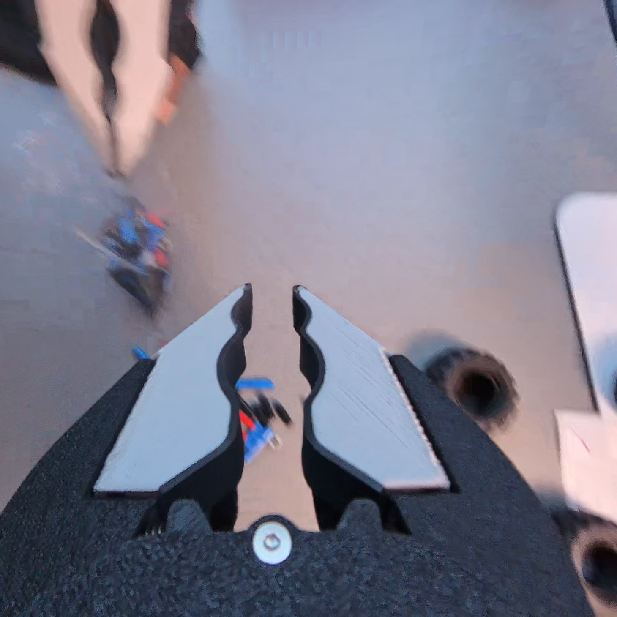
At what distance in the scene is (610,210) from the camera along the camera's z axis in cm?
29.7

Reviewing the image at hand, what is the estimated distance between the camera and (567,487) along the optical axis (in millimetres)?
227

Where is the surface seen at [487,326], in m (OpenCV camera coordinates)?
(0.124, 0.013, 0.254)

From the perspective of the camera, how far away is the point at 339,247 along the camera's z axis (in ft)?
0.838

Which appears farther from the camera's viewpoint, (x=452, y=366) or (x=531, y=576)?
(x=452, y=366)

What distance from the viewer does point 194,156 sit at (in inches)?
10.25

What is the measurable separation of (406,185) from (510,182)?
0.087m

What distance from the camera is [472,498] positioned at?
0.063 meters

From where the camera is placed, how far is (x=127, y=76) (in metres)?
0.177

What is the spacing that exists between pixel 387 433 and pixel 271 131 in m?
0.269

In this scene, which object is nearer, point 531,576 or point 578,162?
point 531,576

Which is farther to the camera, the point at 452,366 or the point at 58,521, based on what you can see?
the point at 452,366

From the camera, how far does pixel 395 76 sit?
31.5 cm

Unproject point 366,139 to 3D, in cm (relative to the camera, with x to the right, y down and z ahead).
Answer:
(4.5, -13.7, 29.0)

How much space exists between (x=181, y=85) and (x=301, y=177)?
0.419 ft

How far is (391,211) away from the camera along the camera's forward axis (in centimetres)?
27.2

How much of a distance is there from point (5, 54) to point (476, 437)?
0.393 metres

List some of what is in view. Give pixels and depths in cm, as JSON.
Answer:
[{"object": "bag", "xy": [138, 256], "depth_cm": 19.8}]
